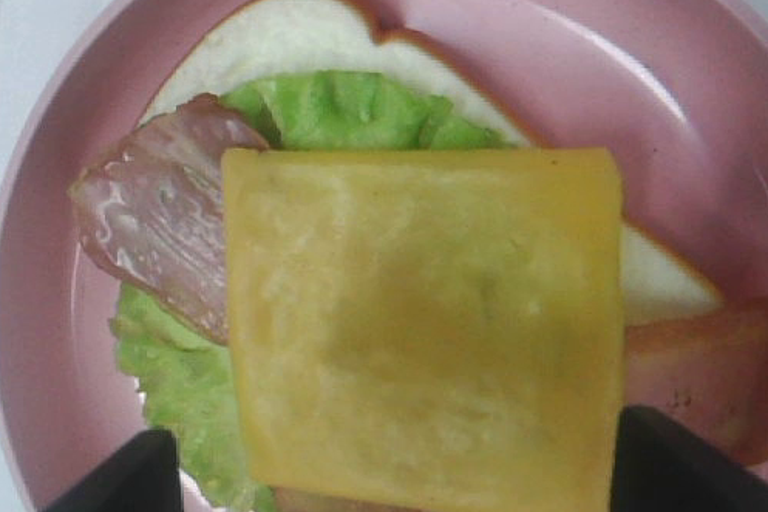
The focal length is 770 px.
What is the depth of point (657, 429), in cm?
11.0
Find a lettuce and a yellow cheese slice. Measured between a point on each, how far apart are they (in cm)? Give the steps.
Lettuce: pixel (317, 109), depth ~ 17.1 cm
Yellow cheese slice: pixel (424, 300), depth ~ 15.9 cm
Offset in the image plane ~ 4.8 cm
Depth offset = 17.1 - 15.9 = 1.2 cm
Straight-line distance = sqrt(offset in the image plane**2 + depth offset**2) = sqrt(4.8**2 + 1.2**2) = 4.9 cm
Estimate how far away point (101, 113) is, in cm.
19.2
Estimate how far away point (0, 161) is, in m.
0.226
